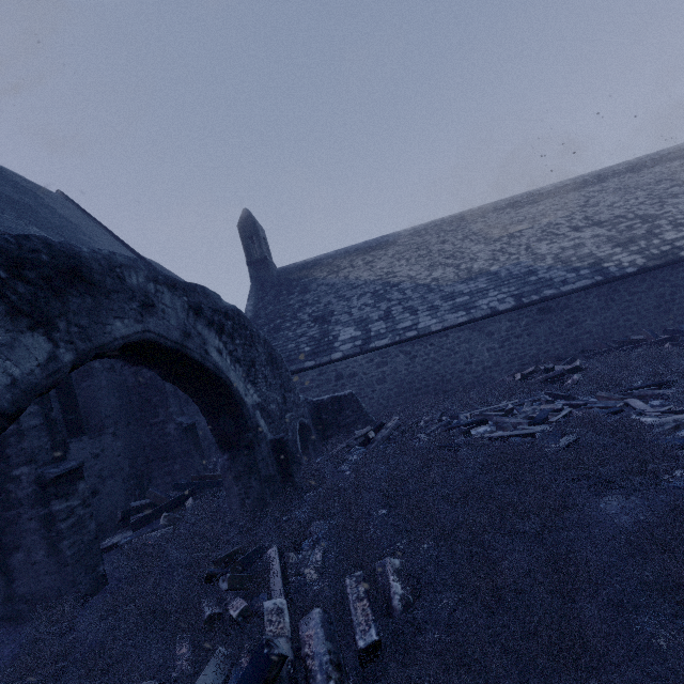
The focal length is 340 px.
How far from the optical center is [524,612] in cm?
286

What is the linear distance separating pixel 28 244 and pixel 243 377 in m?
4.13

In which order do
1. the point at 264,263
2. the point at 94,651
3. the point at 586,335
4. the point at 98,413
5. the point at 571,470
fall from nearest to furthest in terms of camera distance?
the point at 94,651 < the point at 571,470 < the point at 98,413 < the point at 586,335 < the point at 264,263

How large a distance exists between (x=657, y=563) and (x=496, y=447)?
126 inches

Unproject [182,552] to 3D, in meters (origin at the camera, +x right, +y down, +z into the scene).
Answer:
(-2.66, 3.50, 5.70)

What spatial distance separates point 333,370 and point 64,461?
891 cm

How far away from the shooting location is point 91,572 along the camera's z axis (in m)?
5.85

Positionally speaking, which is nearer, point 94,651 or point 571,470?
point 94,651

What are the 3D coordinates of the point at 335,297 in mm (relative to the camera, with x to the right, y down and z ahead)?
(-338, -2160, 16656)

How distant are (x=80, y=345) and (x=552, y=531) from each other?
5.55 metres

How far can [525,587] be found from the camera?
289 cm

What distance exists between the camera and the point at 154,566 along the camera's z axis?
5656 mm

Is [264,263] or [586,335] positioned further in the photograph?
[264,263]

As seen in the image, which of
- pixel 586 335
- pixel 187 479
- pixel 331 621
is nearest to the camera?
pixel 331 621

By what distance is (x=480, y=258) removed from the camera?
16.0 metres

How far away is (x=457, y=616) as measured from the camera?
2.64 m

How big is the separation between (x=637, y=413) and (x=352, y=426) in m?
7.10

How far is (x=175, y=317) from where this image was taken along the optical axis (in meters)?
5.30

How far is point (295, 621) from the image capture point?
10.7ft

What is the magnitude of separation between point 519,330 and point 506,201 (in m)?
10.3

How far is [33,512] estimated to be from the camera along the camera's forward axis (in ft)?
18.5

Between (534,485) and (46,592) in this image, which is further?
(46,592)

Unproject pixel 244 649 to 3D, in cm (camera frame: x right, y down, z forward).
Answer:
(-85, 267, 297)
